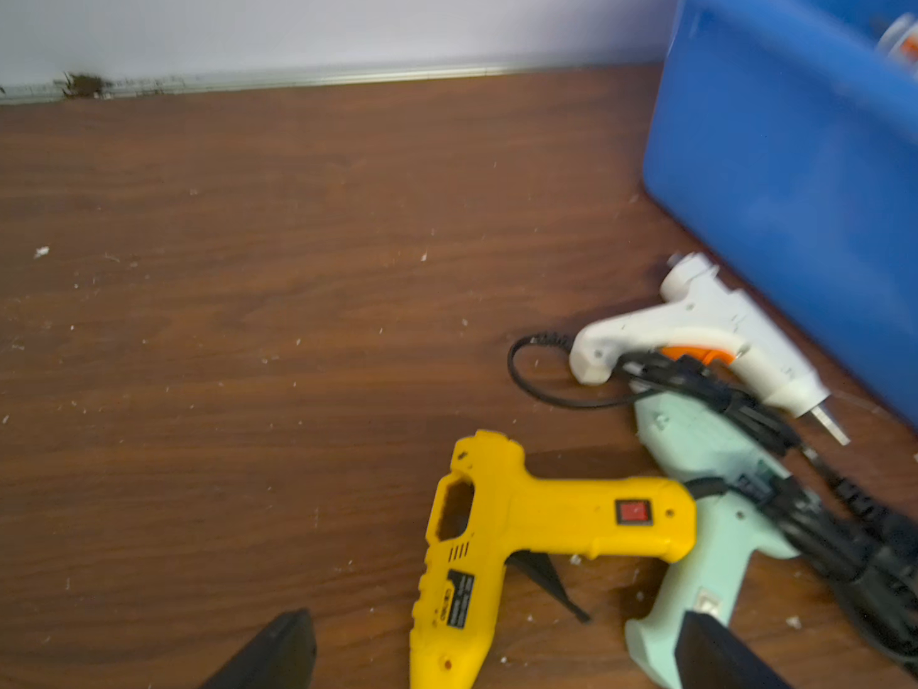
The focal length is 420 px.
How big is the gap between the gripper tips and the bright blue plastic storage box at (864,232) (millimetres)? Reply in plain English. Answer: About 226 millimeters straight-line.
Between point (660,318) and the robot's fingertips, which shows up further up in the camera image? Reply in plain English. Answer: In the camera image, point (660,318) appears further up.
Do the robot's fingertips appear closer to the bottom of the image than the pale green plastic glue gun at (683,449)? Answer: Yes.
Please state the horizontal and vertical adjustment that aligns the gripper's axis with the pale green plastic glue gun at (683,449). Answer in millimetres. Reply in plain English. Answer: It's 94 millimeters right and 32 millimeters down in the gripper's frame.
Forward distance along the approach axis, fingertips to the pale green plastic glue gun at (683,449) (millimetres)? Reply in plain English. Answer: Roughly 105 millimeters.
